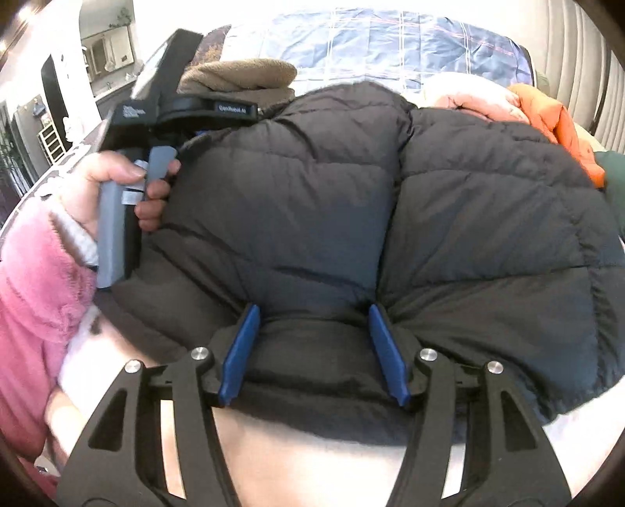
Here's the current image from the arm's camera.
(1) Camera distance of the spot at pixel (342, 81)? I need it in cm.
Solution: 76.5
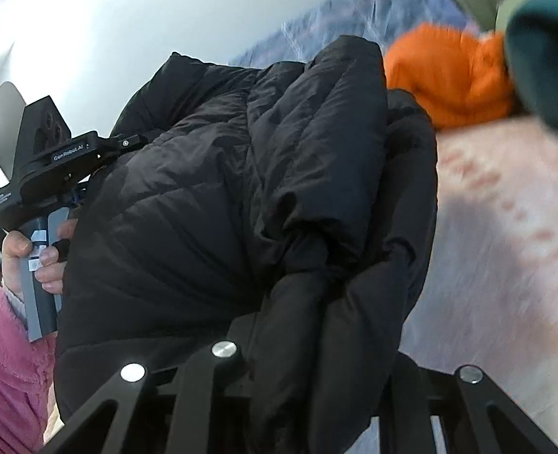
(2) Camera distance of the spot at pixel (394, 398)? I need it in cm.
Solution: 5.9
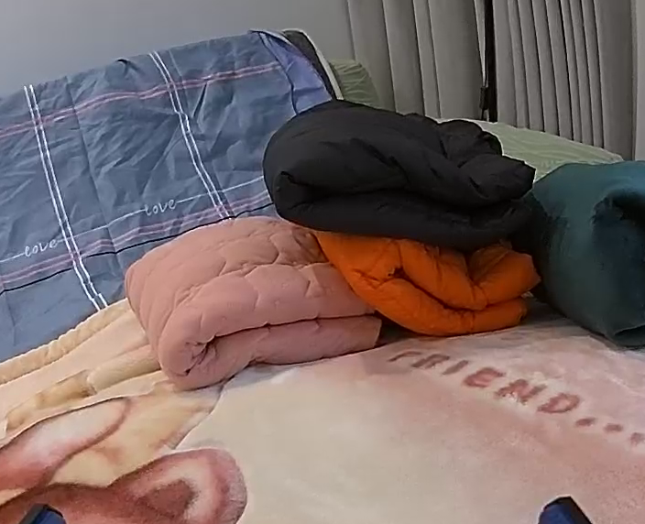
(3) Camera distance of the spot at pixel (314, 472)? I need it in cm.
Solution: 36.0
